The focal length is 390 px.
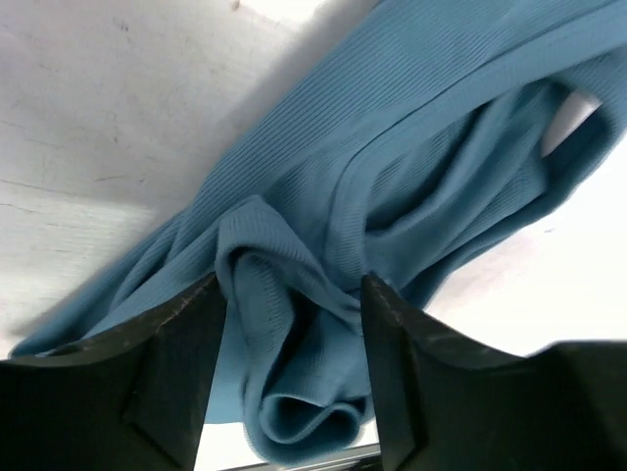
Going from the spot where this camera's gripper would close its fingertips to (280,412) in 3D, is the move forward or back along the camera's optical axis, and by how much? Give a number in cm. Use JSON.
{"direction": "forward", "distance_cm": 2.7}

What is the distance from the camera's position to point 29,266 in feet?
0.516

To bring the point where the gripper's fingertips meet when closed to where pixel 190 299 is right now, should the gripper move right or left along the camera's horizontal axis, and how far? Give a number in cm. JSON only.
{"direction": "left", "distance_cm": 2.8}

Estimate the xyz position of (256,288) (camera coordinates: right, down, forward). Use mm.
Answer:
(-19, 19, 145)

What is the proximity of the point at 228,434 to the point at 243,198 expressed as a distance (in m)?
0.259

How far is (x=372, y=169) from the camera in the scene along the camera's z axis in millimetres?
159

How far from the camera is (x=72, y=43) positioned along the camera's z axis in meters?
0.112

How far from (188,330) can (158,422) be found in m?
0.025

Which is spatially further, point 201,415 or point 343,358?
point 343,358

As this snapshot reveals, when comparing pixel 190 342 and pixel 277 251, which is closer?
pixel 190 342

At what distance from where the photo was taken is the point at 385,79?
0.136 m

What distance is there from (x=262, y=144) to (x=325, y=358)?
9.4 centimetres

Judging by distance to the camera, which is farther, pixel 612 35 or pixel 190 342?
pixel 612 35

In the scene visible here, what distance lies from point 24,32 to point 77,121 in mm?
27

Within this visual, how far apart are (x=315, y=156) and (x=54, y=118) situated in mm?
90

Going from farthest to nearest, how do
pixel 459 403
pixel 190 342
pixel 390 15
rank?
pixel 390 15 > pixel 190 342 > pixel 459 403

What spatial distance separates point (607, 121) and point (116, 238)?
0.215m

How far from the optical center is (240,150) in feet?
0.463

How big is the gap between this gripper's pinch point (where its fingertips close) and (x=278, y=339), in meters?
0.023

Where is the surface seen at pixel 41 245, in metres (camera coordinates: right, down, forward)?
(-0.106, 0.003, 0.153)

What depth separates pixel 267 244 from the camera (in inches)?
5.32

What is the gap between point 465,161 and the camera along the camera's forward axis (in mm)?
180

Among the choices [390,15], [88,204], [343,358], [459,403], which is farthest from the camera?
[343,358]

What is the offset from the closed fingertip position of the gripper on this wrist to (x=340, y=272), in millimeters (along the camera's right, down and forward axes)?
(21, -1, 32)

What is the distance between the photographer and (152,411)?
74 millimetres

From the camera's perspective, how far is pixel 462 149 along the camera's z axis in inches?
6.97

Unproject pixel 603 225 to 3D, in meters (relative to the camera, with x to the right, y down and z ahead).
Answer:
(0.229, -0.011, 0.292)
